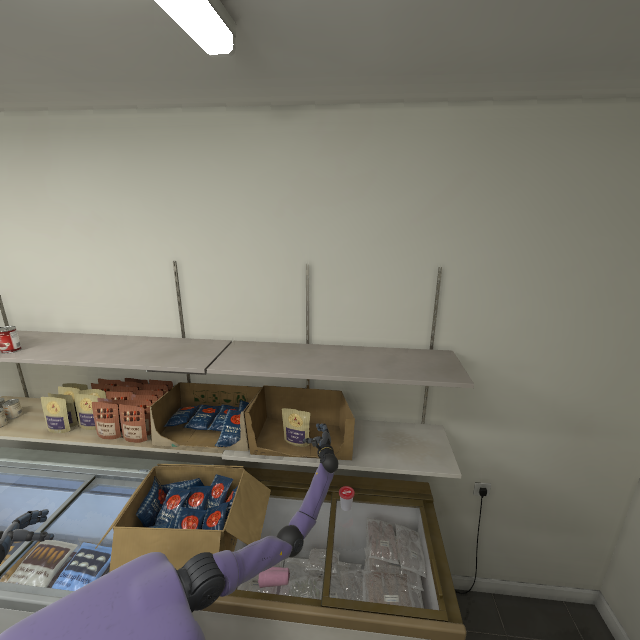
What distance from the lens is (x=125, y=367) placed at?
4.970ft

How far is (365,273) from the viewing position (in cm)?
162.7

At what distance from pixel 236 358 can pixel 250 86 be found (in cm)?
105.3

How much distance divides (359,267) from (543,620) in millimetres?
2236

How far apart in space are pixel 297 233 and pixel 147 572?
4.269 feet

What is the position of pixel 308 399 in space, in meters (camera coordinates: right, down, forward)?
(-0.058, 0.401, 1.782)

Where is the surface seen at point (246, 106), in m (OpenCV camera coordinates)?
(-0.306, -0.888, 1.468)

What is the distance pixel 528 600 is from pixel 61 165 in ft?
11.207

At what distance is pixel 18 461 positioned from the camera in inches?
76.61

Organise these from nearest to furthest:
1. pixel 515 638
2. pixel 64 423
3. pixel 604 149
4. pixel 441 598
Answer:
pixel 441 598
pixel 604 149
pixel 64 423
pixel 515 638

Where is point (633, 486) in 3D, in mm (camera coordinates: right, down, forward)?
(1612, 856, 1815)

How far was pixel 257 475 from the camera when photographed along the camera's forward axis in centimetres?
185.6

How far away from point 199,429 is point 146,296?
2.351ft

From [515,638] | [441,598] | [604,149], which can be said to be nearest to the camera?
[441,598]

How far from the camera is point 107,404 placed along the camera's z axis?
1.659m

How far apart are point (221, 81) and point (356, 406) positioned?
1508 millimetres

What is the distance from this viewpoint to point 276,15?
30.13 inches

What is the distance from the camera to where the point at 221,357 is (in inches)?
62.56

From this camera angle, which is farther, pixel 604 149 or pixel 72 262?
pixel 72 262

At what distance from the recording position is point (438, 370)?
147.7cm

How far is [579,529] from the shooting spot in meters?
1.930

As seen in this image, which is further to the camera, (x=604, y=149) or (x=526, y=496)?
(x=526, y=496)

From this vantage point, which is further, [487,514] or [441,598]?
[487,514]
